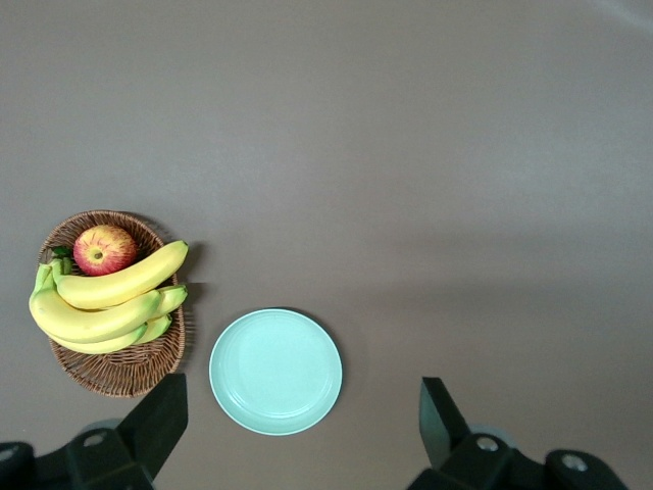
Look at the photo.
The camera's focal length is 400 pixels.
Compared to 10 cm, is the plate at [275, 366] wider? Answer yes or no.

Yes

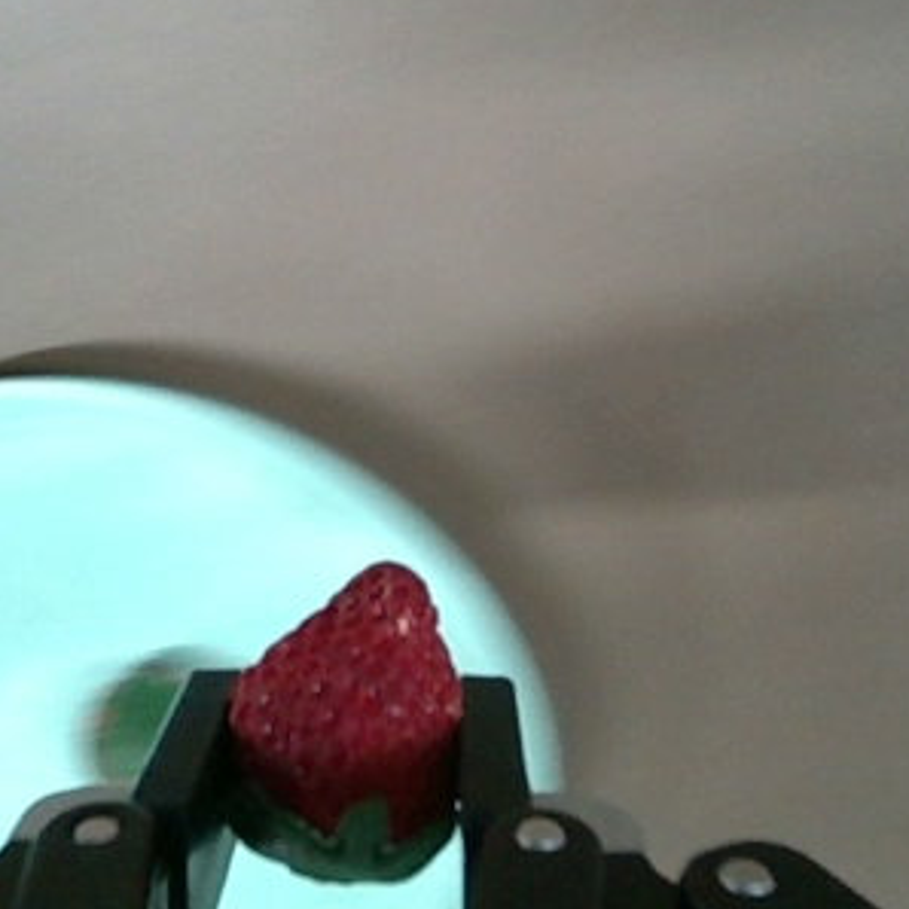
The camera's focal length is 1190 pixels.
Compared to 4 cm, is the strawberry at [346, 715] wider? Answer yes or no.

No

